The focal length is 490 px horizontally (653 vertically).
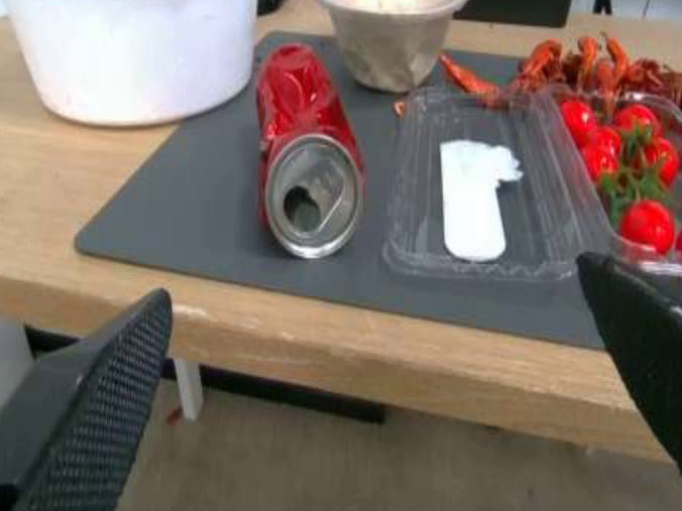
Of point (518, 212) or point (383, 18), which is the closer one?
point (518, 212)

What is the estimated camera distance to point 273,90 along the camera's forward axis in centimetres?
33.5

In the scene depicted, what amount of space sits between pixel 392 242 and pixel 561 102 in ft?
0.700

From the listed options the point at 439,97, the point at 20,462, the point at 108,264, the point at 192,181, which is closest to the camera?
the point at 20,462

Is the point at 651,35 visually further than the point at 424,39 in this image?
Yes

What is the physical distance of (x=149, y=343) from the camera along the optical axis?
0.342ft

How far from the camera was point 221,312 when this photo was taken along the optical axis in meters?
0.246

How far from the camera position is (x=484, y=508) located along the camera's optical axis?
1044mm

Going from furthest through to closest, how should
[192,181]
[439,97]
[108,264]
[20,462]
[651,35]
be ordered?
1. [651,35]
2. [439,97]
3. [192,181]
4. [108,264]
5. [20,462]

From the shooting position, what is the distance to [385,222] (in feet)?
0.968

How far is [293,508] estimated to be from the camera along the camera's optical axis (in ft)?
3.357

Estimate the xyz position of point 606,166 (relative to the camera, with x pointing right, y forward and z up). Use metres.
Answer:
(0.170, 0.316, 0.043)

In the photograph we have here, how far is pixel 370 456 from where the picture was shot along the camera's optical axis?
3.664 feet

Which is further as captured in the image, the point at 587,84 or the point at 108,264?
the point at 587,84

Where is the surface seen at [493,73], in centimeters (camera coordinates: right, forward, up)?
(16.0, 51.6, 14.4)

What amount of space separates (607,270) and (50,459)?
4.31 inches

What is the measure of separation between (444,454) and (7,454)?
114.5cm

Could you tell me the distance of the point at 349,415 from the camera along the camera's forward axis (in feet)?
3.904

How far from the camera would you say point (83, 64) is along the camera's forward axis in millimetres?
359

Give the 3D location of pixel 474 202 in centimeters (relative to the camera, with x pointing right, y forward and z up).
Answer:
(8.5, 31.6, 2.6)

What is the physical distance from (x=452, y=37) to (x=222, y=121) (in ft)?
1.114

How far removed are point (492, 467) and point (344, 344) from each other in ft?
3.274

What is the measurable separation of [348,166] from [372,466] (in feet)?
3.040
